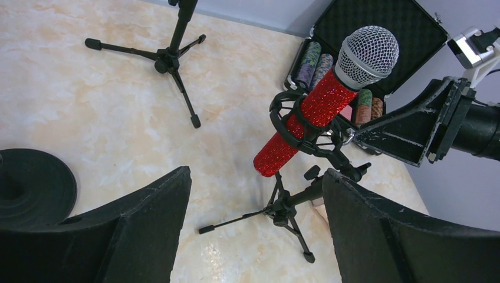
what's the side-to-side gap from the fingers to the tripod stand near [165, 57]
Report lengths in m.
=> That's 0.144 m left.
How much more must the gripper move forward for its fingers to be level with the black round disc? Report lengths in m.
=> Around 0.069 m to go.
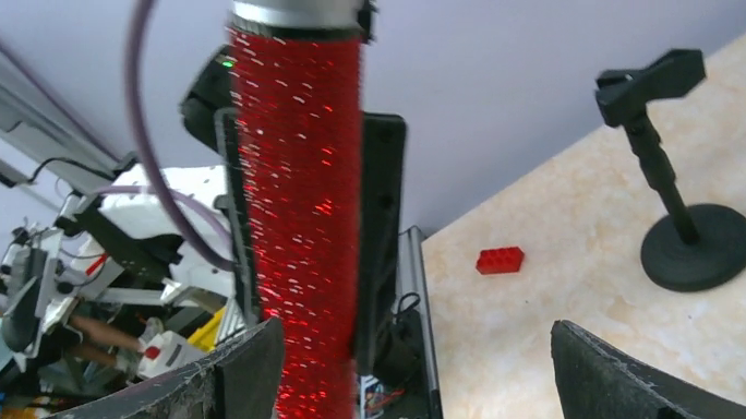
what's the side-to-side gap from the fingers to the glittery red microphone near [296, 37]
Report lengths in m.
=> That's 0.032 m left.
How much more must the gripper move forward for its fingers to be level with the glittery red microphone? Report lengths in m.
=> Around 0.046 m to go.
